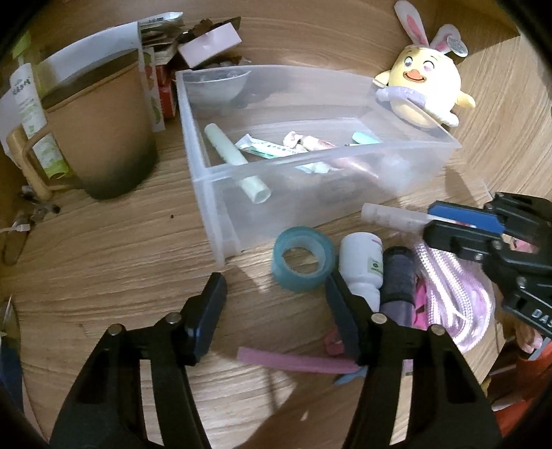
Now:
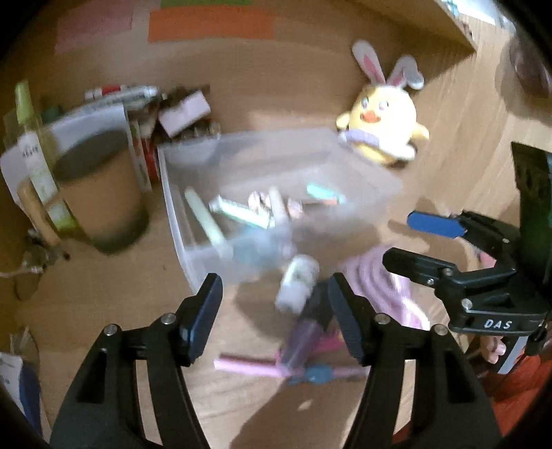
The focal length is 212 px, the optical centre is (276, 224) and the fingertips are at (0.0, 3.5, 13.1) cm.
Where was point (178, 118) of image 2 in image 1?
[203, 49]
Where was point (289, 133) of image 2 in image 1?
[333, 73]
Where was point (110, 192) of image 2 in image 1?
[109, 116]
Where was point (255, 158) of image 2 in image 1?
[289, 101]
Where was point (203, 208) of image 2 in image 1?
[228, 143]
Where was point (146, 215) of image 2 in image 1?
[154, 153]
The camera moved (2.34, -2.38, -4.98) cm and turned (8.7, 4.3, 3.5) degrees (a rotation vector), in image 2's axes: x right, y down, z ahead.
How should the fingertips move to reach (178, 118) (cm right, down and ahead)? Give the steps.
Match in image 1: (203, 49)
Lens distortion: too large to triangulate
Depth by eye ~ 24.9 cm
Right of the camera ~ -13.7 cm
Down from the camera ~ -14.7 cm
Offset = (right, down, depth) - fingertips = (-13.7, -14.7, 24.9) - (0.0, 3.5, 13.1) = (-13.7, -18.2, 11.8) cm
Would closing now pinch that exact spot? no
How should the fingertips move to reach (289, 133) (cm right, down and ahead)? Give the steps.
Match in image 1: (333, 73)
Lens distortion: too large to triangulate
Depth by eye ~ 28.5 cm
Right of the camera ~ 2.0 cm
Down from the camera ~ -13.0 cm
Offset = (right, down, depth) - fingertips = (2.0, -13.0, 28.5) - (0.0, 3.5, 13.1) = (2.0, -16.5, 15.4) cm
Would closing now pinch that exact spot? no
